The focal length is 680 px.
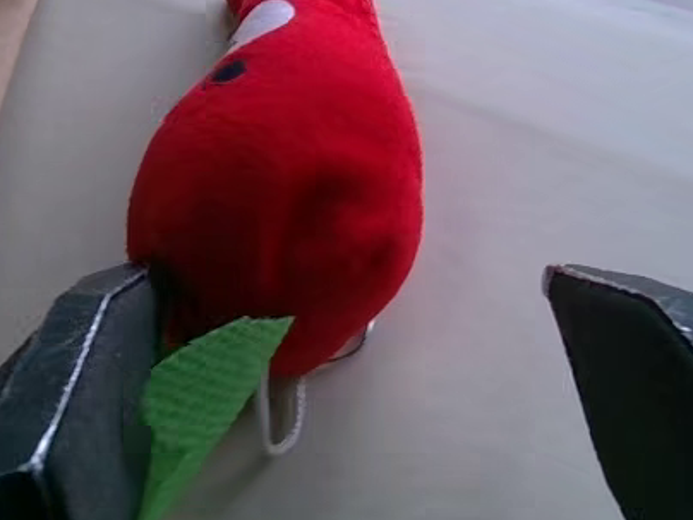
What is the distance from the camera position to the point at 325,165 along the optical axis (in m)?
0.099

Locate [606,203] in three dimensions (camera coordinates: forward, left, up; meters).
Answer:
(0.143, -0.054, 0.012)

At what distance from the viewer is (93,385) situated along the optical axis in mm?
69

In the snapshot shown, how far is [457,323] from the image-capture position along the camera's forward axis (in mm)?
120

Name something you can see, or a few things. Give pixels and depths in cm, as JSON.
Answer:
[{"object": "red chili plush toy", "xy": [282, 163], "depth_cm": 9.3}]

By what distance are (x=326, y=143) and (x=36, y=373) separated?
2.08 inches

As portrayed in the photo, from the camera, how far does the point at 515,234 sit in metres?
0.134

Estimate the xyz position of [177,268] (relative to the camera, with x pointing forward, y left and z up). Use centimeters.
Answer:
(9.5, 2.4, -0.1)

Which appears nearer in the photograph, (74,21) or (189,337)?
(189,337)

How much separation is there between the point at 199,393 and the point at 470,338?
0.052 metres

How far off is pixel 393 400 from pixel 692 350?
0.051 metres

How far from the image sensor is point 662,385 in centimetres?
7.6

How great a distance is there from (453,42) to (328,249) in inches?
3.51

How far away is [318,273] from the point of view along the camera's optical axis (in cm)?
9.8

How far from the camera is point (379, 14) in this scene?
6.62 inches

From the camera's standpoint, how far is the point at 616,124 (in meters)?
0.156

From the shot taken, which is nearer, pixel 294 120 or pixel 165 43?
pixel 294 120
